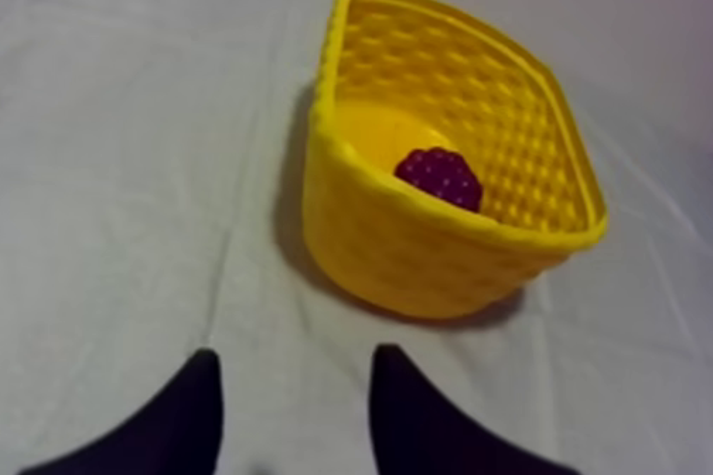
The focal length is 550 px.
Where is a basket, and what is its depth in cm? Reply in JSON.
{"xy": [393, 255], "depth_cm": 28.2}
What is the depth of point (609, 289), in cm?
41.6
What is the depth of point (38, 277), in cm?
27.5
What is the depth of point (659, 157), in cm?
59.6
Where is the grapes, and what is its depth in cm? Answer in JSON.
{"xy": [442, 177], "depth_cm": 35.0}
